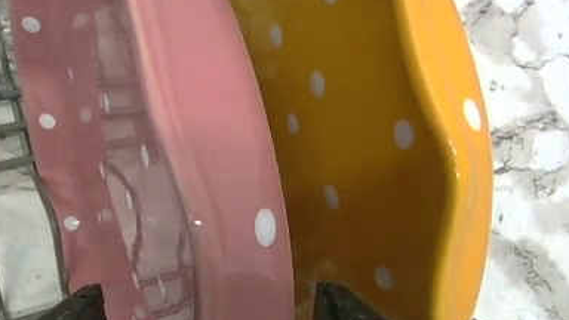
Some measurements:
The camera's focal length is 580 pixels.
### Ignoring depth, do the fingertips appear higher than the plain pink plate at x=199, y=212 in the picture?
No

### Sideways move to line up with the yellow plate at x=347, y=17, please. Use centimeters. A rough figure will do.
Right 3 cm

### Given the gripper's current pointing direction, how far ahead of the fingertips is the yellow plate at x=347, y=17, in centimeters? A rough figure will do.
Around 5 cm

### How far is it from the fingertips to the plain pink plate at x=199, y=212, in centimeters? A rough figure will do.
Around 6 cm

